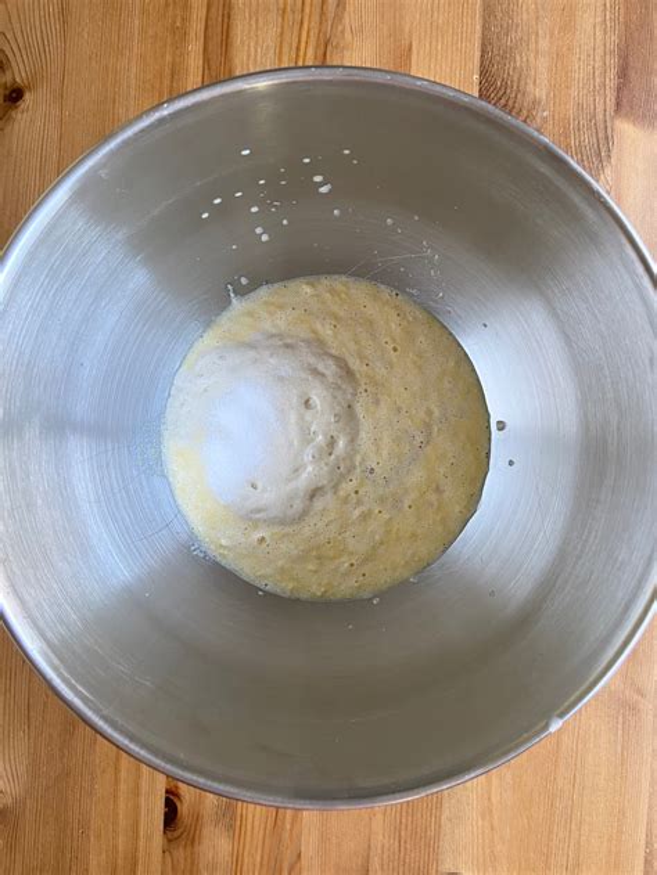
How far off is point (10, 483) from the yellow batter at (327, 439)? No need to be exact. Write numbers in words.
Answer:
fourteen centimetres
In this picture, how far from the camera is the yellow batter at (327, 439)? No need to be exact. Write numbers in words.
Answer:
fifty-eight centimetres
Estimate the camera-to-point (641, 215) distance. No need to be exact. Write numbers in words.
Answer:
fifty-seven centimetres
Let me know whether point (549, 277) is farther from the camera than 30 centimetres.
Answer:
yes
